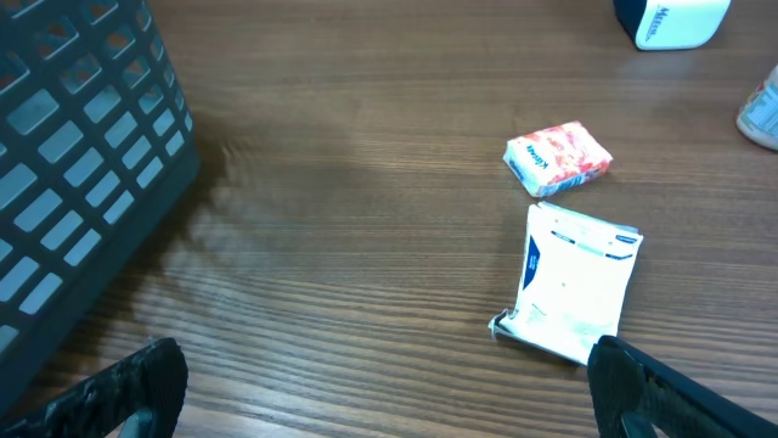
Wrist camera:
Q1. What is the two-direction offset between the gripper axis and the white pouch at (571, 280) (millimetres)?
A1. right: 126 and down: 85

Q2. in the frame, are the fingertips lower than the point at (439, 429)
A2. no

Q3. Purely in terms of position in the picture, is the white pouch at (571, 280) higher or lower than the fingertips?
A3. higher

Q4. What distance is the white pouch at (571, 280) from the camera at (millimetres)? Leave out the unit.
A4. 272

